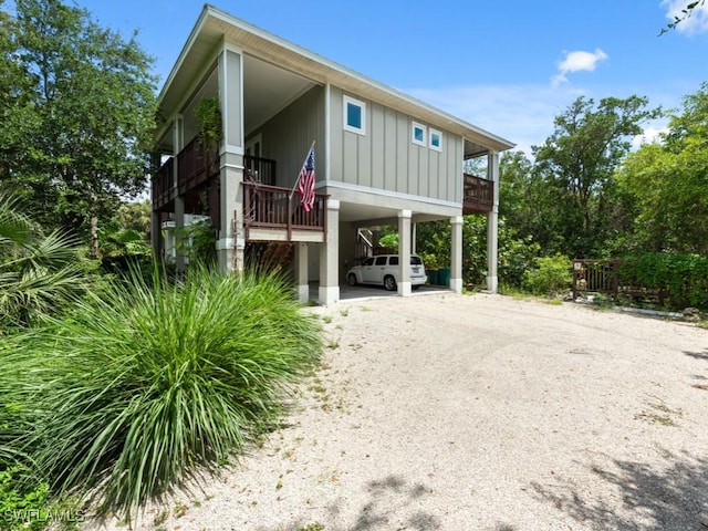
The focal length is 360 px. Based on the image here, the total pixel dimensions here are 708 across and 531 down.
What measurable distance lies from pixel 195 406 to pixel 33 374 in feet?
5.47

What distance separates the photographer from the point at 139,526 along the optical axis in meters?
2.57

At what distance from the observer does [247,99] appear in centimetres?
1190

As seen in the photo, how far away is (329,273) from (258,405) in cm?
667

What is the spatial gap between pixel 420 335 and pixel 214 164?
22.5 ft

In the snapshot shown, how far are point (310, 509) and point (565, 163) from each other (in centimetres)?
2353

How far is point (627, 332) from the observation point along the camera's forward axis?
807cm

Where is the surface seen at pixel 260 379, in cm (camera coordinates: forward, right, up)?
(383, -100, -123)

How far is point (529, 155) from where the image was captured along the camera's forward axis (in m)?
23.3

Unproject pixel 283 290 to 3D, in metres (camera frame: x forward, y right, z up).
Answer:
(6.94, -1.37, -0.48)

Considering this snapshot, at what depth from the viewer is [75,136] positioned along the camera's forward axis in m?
10.2

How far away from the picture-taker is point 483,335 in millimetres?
7414

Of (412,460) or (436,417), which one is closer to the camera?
(412,460)

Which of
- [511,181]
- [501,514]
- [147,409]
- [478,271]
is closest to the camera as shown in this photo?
[501,514]

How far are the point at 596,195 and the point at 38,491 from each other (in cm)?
2560

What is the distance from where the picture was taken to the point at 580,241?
20.0m

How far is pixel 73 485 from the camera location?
299 cm

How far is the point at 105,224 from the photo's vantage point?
12.4 metres

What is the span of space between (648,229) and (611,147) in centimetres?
643

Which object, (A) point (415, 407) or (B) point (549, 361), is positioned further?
(B) point (549, 361)

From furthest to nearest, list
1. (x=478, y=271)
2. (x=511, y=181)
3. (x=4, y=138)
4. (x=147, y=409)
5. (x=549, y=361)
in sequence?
(x=511, y=181)
(x=478, y=271)
(x=4, y=138)
(x=549, y=361)
(x=147, y=409)

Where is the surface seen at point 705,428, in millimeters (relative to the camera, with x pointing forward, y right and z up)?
(3699, 3649, -1695)

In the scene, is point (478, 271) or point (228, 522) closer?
point (228, 522)
